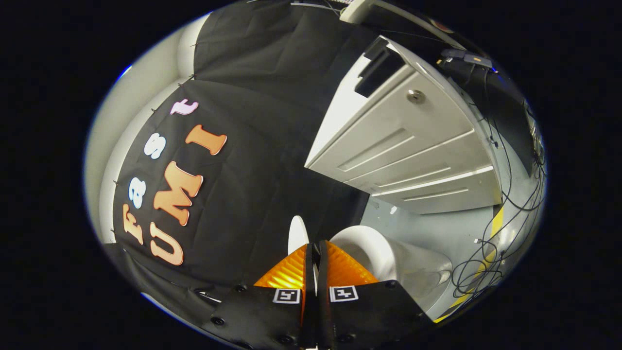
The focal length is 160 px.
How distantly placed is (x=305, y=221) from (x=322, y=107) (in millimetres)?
949

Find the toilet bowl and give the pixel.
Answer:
[374,253]

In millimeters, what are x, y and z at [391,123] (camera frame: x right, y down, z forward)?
(105, -92, 189)

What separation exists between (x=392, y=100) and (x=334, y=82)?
1.220 metres

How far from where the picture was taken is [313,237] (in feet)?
3.500

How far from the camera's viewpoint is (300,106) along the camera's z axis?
1.033 m

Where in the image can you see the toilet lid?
[298,234]

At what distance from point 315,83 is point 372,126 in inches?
44.04

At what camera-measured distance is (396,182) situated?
38.6 centimetres

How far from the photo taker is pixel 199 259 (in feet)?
2.505

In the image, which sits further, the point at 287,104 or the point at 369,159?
the point at 287,104

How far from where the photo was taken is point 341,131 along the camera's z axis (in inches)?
10.24

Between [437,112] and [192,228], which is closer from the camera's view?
[437,112]

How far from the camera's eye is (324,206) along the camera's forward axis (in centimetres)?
109.4

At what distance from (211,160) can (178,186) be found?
0.310m

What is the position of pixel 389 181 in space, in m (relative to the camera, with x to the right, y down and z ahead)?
(0.198, -0.001, 0.392)

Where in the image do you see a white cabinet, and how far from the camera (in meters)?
(413, 146), 0.216 meters

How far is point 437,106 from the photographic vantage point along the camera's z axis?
11.9 cm

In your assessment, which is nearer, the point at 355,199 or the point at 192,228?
the point at 192,228

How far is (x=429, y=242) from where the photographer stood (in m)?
0.489
